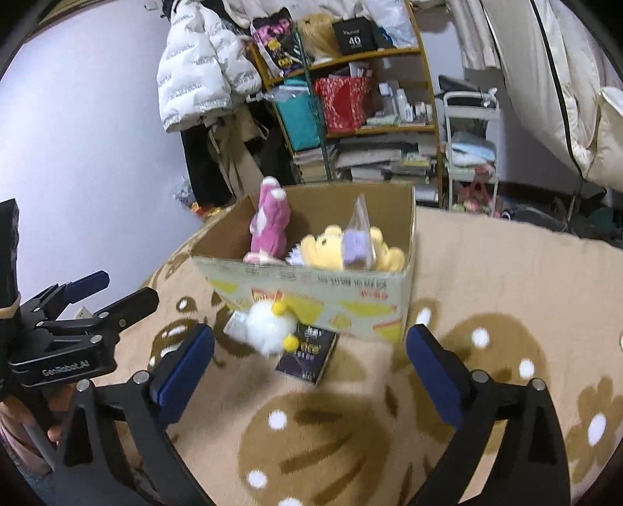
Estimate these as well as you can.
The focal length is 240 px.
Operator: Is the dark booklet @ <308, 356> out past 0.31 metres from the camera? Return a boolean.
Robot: False
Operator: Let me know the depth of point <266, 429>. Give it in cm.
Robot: 20.0
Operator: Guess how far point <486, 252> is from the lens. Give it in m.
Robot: 0.277
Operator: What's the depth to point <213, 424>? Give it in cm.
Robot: 21.4
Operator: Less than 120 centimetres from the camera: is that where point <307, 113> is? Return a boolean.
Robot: True
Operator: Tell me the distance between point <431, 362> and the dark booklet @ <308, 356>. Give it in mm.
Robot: 173
